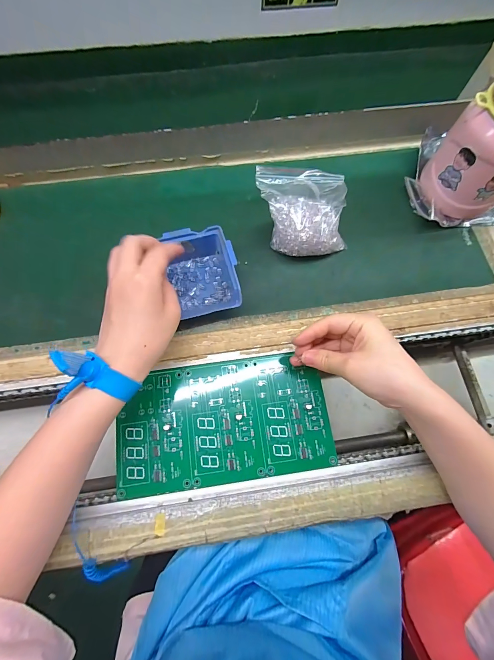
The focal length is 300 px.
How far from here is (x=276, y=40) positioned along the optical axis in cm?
134.4

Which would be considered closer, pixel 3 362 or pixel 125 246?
pixel 125 246

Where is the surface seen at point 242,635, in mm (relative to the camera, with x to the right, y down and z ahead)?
(-5, 305, 299)

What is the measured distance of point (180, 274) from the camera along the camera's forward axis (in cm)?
36.2

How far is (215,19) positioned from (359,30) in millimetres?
805

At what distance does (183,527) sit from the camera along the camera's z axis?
285mm

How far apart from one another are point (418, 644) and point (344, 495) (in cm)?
44.7

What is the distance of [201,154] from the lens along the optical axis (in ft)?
1.328

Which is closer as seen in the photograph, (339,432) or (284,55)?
(339,432)

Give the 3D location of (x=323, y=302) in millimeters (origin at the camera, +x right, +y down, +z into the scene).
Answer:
(92, -33, 357)

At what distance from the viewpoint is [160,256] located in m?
0.272

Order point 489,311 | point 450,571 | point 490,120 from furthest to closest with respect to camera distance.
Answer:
point 450,571, point 489,311, point 490,120

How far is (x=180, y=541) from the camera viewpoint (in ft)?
0.929

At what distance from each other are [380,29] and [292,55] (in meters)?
0.391

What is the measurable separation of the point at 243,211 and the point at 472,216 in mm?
296

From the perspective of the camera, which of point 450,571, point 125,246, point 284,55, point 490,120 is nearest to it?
point 125,246

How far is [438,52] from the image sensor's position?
1353 millimetres

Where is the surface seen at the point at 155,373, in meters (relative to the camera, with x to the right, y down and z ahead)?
(-0.102, 0.049, 0.336)

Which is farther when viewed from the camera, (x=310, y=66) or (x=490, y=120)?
(x=310, y=66)

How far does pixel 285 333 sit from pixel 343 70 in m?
1.746

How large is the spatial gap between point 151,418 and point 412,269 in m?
0.352

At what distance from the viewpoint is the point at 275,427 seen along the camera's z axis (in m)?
0.324

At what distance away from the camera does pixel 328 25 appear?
1.324 metres
